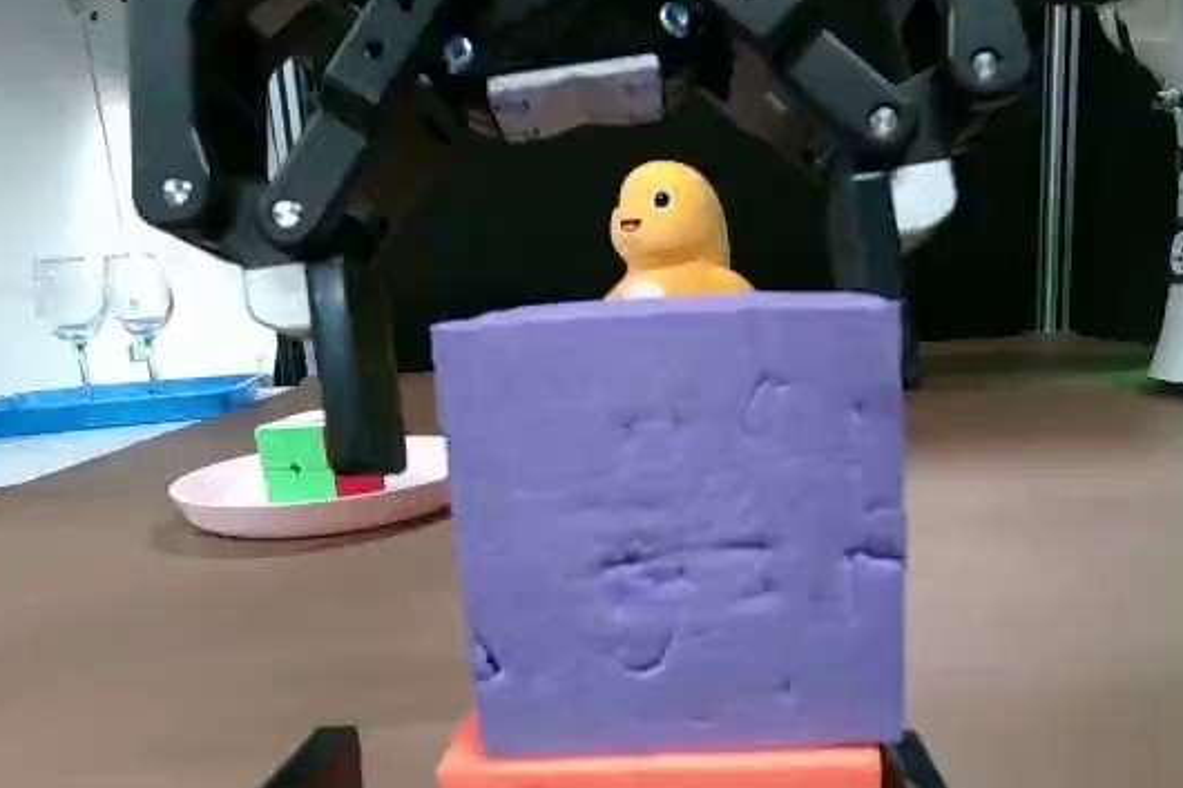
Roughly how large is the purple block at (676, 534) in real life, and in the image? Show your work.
Real size: about 6.0 cm
Edges: (664, 302), (688, 748)
Size in pixels = sqrt((688 - 664)^2 + (748 - 302)^2) = 447 px
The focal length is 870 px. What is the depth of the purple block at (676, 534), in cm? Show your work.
Distance = focal length * real size / size in pixels = 870 * 6.0 / 447 = 11.7 cm
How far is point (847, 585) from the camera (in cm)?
11.4
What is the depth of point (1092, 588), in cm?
32.8
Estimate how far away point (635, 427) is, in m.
0.110
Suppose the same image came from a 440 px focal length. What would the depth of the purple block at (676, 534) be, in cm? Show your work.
Distance = focal length * real size / size in pixels = 440 * 6.0 / 447 = 5.9 cm
